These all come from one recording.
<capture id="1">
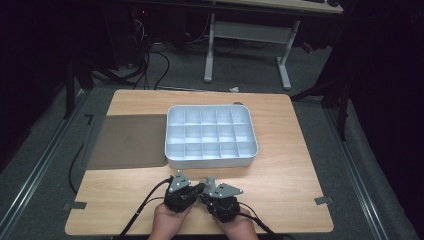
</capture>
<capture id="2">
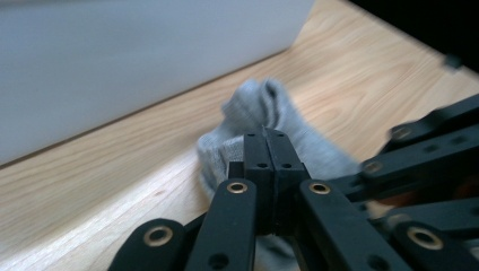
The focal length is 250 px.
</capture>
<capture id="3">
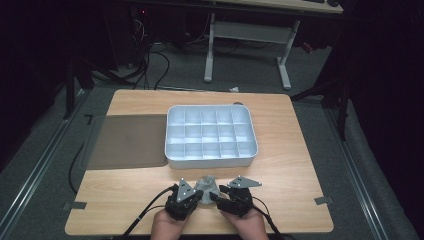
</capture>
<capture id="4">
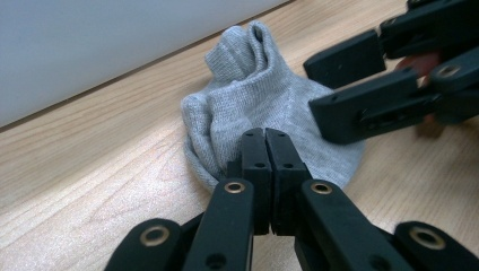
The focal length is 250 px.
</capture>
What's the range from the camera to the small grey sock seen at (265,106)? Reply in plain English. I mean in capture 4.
Roughly 0.110 m from the viewpoint.
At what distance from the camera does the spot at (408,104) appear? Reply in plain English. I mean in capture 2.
The spot at (408,104) sits about 0.250 m away.
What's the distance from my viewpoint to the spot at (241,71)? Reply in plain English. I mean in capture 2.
0.213 m from the camera.
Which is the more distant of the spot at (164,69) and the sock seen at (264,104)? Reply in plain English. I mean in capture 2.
The spot at (164,69), by depth.
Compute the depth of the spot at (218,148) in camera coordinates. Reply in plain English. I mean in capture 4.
That's 0.099 m.
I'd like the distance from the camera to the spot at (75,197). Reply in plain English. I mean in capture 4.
About 0.104 m.
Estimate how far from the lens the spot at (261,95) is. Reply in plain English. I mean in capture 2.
It's 0.123 m away.
